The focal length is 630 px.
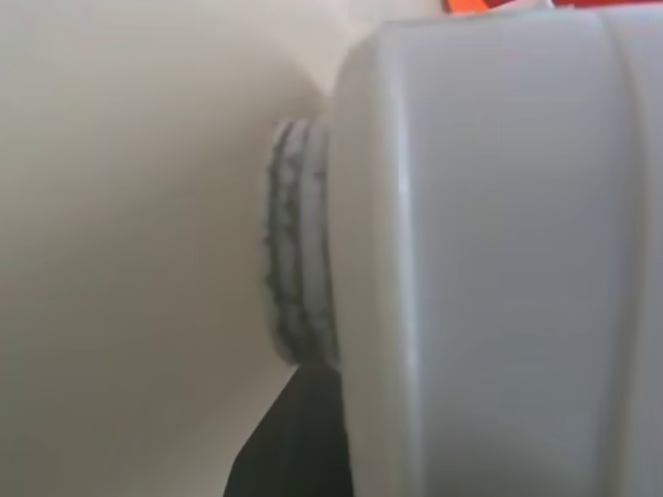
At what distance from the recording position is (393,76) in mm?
62

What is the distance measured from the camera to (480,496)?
0.195ft

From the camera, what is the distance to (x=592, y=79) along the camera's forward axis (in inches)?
2.34

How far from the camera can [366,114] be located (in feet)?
0.200

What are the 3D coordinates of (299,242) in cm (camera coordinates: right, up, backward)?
(-0.3, 0.1, -6.4)

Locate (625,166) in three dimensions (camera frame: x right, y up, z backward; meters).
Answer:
(0.028, 0.008, -0.057)

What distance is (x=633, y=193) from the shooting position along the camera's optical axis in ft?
0.186

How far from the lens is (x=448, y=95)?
6.1 centimetres

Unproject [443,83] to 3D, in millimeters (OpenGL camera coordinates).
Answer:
(11, 16, -61)

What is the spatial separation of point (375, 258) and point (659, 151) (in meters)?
0.029

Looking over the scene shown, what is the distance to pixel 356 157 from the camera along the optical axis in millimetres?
61

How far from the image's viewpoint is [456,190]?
5.8cm

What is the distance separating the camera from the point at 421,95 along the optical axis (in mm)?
61
